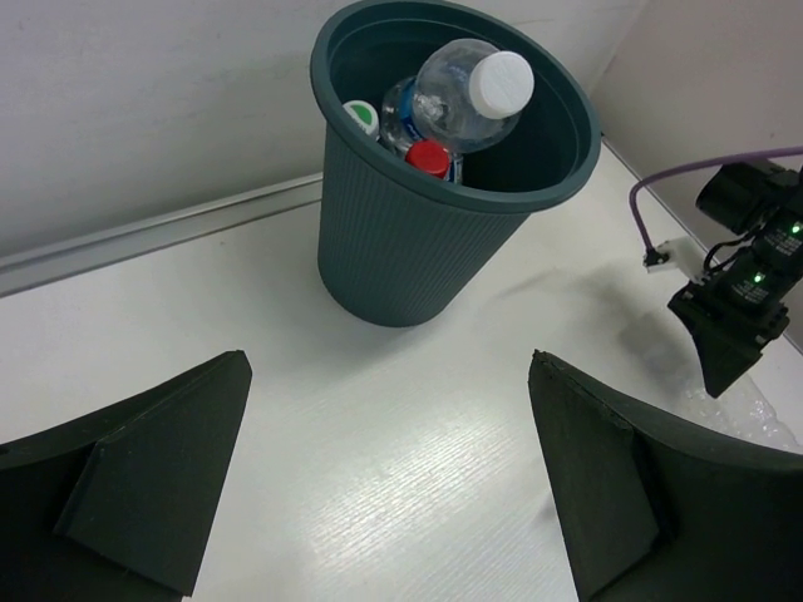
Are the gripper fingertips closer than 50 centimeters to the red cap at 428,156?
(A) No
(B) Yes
B
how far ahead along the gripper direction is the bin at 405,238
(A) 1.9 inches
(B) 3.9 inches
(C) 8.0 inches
C
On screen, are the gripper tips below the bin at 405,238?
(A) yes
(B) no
A
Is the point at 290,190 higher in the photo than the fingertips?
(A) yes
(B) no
A
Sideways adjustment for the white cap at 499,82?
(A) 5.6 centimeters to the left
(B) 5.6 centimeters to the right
B
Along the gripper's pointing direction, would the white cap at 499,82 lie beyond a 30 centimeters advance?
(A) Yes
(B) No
B
